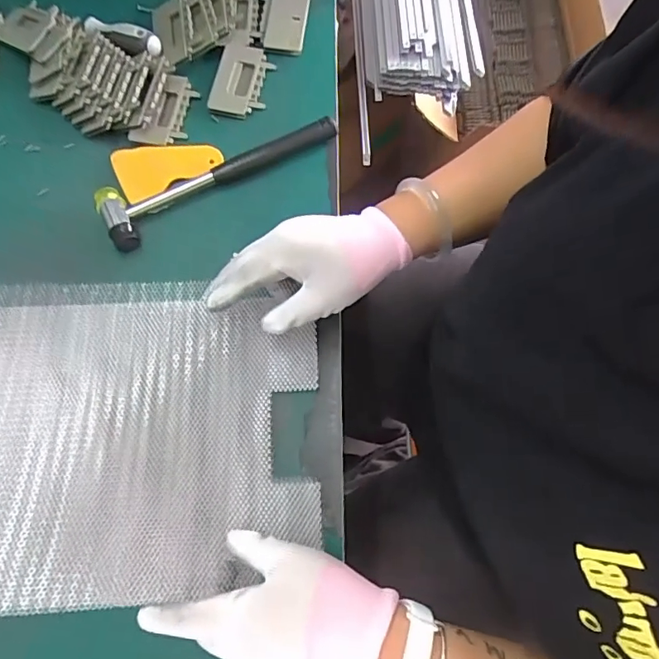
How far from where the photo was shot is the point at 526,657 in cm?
32.7

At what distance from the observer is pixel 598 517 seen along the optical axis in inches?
9.15

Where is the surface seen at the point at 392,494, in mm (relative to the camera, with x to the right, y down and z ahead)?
(79, 206, 626)

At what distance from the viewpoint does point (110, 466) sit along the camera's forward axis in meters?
0.392

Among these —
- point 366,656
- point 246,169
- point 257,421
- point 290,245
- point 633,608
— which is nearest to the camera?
point 633,608

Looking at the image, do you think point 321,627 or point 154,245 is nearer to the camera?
point 321,627

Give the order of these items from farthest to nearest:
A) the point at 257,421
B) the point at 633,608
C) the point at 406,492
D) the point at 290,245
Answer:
the point at 406,492
the point at 257,421
the point at 290,245
the point at 633,608

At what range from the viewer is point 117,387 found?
41.1 centimetres

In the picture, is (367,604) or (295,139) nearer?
(367,604)

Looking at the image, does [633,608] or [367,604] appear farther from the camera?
[367,604]

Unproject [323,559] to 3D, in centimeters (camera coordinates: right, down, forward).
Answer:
(-0.4, 16.0, 35.0)

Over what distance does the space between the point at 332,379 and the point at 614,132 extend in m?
0.273

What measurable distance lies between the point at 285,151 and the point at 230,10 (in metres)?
0.188

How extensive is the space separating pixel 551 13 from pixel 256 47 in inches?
31.39

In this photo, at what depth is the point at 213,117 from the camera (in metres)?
0.521

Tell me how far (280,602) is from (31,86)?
547 mm

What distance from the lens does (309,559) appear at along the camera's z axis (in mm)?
349

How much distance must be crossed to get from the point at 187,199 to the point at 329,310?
0.197m

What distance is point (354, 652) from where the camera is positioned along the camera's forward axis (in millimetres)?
316

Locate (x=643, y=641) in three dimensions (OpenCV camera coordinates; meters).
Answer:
(0.136, 0.135, 0.218)

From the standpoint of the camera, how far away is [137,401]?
412 mm

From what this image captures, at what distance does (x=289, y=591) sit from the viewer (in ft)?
1.085

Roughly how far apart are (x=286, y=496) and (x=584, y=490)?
0.238 metres
